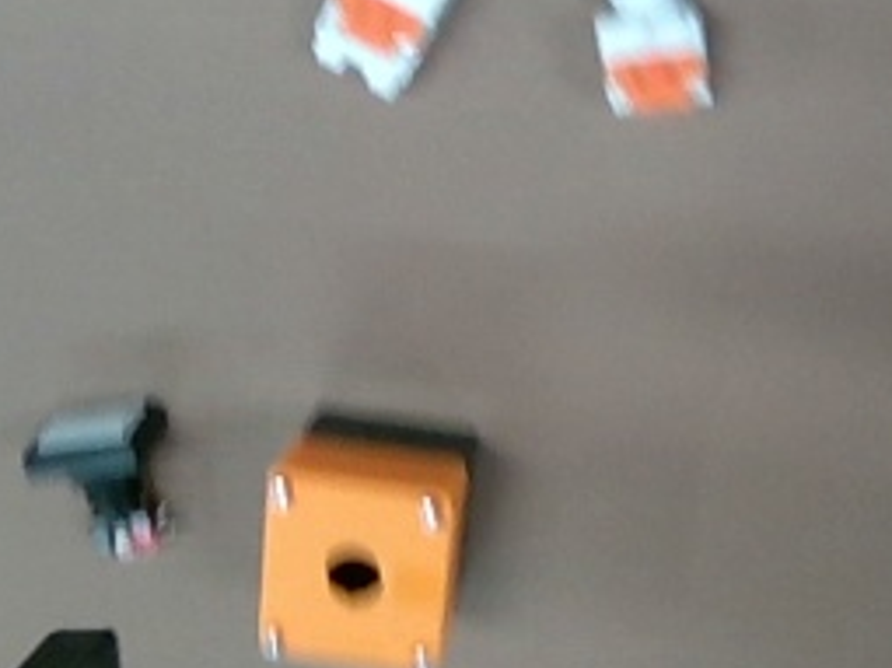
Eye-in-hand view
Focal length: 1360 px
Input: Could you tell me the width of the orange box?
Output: ~7.5 centimeters
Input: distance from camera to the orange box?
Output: ~50.8 centimeters
